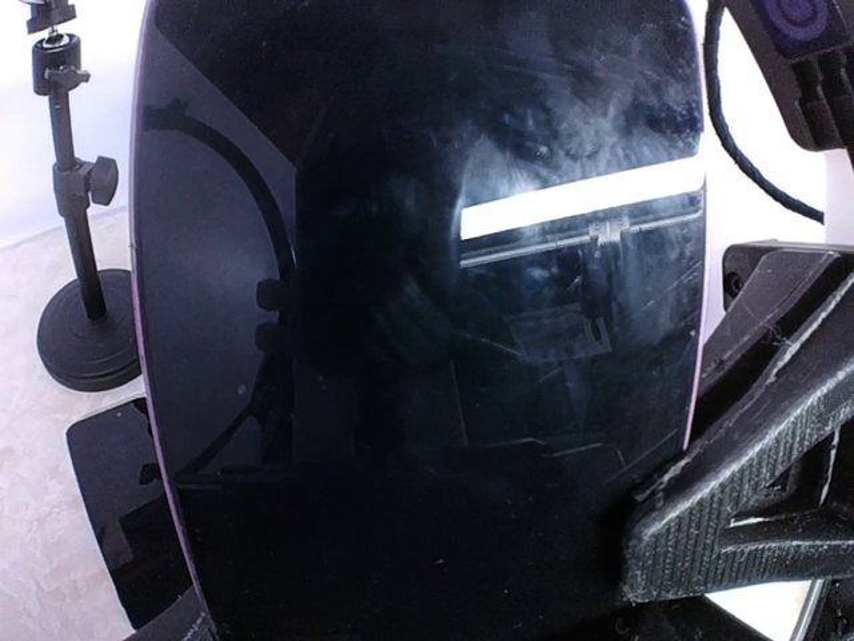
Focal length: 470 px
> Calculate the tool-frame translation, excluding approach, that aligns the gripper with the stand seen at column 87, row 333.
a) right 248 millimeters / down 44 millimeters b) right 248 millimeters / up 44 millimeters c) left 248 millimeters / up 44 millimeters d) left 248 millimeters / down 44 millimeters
d) left 248 millimeters / down 44 millimeters
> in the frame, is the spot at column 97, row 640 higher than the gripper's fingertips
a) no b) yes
a) no
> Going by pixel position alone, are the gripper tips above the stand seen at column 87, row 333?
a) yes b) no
b) no
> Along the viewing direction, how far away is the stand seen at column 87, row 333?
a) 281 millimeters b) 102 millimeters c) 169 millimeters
a) 281 millimeters
